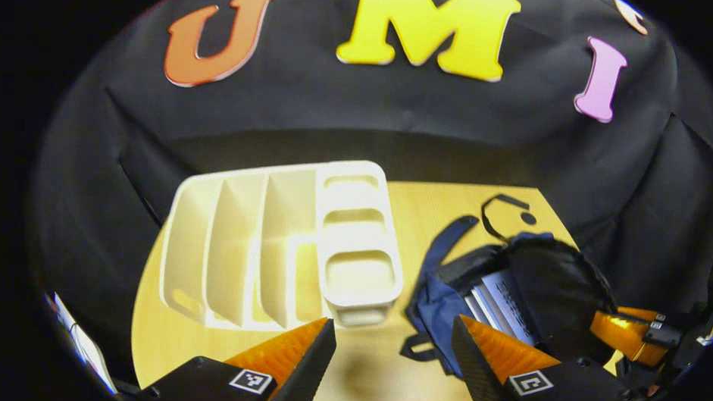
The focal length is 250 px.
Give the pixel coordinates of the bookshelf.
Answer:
(282, 249)

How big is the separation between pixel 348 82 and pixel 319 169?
24.1cm

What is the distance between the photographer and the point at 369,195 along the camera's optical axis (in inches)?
12.63

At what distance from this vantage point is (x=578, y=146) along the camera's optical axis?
1.410ft

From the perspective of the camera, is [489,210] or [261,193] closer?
[261,193]

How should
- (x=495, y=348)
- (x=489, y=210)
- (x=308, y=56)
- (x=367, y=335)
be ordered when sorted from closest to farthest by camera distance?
(x=495, y=348) → (x=367, y=335) → (x=308, y=56) → (x=489, y=210)

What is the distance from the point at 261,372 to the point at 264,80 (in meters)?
0.549

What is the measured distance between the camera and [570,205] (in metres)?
0.491

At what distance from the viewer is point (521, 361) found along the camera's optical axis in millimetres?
64

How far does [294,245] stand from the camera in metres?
0.453

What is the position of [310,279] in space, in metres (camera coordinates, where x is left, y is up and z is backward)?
(0.085, -0.152, -0.393)

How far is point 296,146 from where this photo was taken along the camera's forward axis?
0.556m

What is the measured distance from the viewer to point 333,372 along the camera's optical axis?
0.838 ft

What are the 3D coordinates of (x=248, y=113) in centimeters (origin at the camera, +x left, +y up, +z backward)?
(26.3, 23.5, -49.2)

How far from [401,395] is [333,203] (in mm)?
321

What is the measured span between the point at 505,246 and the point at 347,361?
345 millimetres

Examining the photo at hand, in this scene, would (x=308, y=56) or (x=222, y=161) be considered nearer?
(x=308, y=56)

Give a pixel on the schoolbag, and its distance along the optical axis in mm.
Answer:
(436, 305), 321 mm

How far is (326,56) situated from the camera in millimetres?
400
